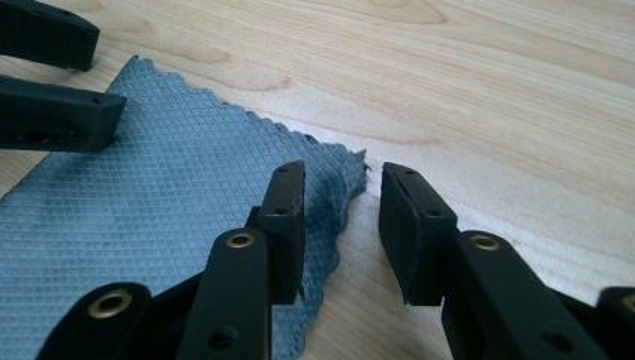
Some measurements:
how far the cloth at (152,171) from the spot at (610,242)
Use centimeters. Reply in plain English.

The spot at (610,242) lies at a distance from the cloth at (152,171) of about 15.8 cm.

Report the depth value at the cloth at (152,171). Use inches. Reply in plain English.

Looking through the camera, the cloth at (152,171) is about 4.8 in away.

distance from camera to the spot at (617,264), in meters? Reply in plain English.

The spot at (617,264) lies at roughly 0.100 m from the camera.

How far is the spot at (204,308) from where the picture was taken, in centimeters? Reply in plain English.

The estimated depth of the spot at (204,308) from the camera is 5.1 cm.

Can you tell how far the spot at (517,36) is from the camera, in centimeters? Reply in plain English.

The spot at (517,36) lies at roughly 14.0 cm from the camera.

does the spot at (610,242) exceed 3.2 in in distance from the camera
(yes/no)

yes

